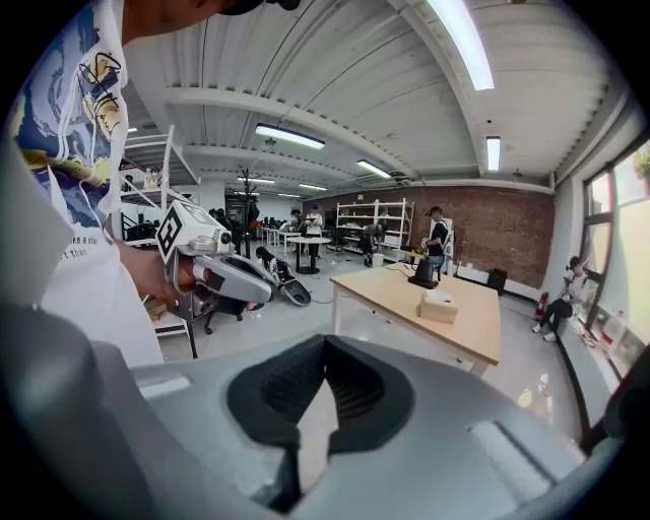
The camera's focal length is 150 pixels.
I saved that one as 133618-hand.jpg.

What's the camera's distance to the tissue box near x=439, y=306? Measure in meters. 0.56
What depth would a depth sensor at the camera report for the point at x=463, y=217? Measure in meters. 3.12
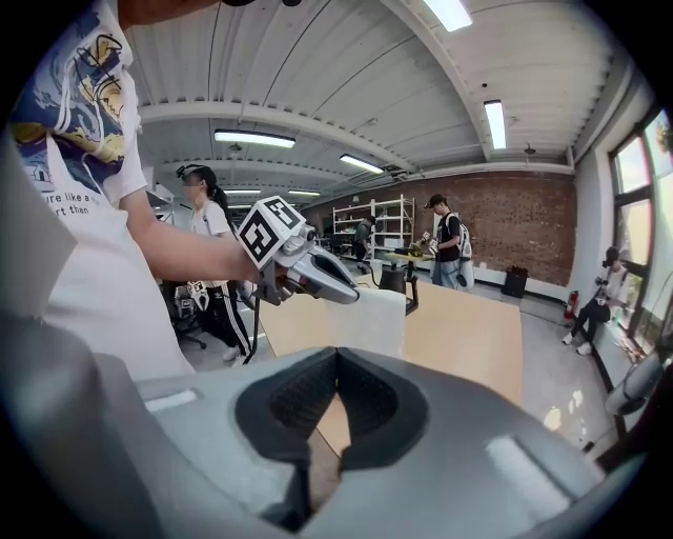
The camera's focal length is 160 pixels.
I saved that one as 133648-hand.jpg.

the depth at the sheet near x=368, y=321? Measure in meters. 0.23
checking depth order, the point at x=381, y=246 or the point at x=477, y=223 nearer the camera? point at x=477, y=223
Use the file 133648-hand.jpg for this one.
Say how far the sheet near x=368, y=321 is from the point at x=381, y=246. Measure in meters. 4.56
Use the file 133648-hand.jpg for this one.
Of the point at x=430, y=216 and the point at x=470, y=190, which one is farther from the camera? point at x=430, y=216
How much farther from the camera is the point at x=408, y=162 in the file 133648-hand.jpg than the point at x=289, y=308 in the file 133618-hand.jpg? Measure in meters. 1.42
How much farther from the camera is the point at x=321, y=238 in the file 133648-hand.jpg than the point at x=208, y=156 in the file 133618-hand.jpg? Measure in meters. 2.82
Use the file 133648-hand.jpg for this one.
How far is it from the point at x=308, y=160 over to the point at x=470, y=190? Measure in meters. 3.89
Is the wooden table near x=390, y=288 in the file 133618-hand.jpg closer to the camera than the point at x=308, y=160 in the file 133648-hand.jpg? yes
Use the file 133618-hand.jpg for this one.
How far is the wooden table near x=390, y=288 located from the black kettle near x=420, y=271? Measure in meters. 0.29
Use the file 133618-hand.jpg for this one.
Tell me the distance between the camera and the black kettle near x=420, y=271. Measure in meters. 0.99
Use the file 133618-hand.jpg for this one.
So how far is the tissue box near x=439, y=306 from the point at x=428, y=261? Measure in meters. 0.49
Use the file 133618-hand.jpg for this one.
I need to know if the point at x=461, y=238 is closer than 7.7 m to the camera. yes
